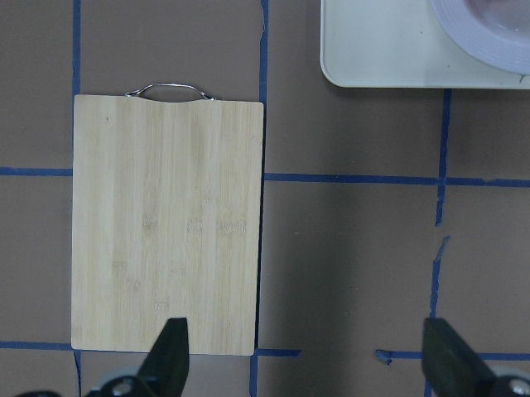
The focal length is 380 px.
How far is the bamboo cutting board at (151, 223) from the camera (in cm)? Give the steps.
Actual span: about 24.2 cm
Opposite edges: (73, 221), (258, 228)
Span in pixels = sqrt((258 - 73)^2 + (228 - 221)^2) = 185 px
Distance = focal length * actual span / span in pixels = 380 * 24.2 / 185 = 49.7 cm
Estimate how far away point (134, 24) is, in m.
0.49
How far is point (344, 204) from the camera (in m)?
0.51
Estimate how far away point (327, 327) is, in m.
0.52
